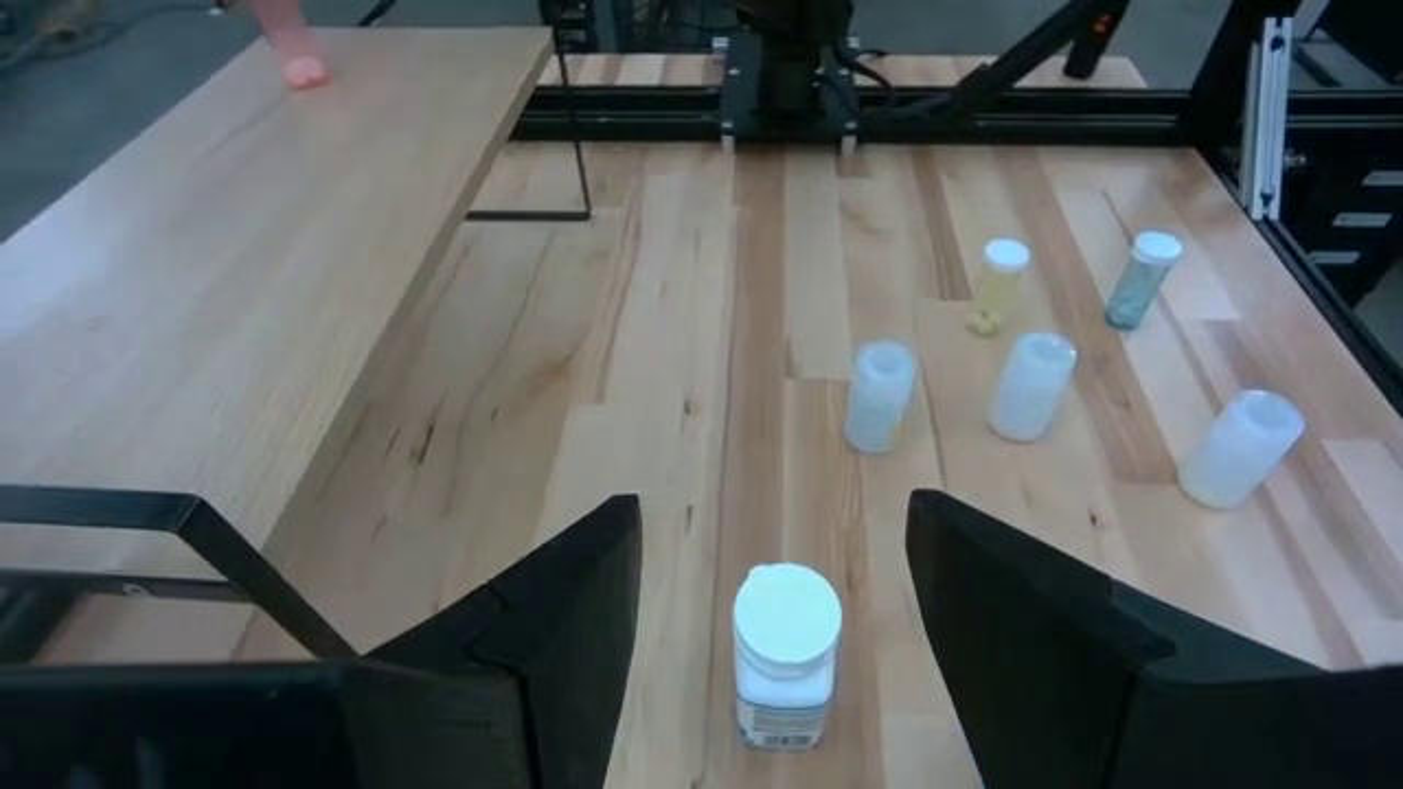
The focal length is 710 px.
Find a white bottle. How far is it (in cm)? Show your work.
Pixel: (785, 614)
Endpoints: (735, 656), (834, 656)
Size in pixels = 834 - 735 = 99 px
Physical size: about 3.5 cm
Distance from the camera = focal length * physical size / size in pixels = 710 * 3.5 / 99 = 25.1 cm
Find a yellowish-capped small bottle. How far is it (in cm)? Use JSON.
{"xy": [1005, 253], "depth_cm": 43.1}
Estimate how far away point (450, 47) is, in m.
0.45
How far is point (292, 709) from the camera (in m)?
0.04
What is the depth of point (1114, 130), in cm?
62.8
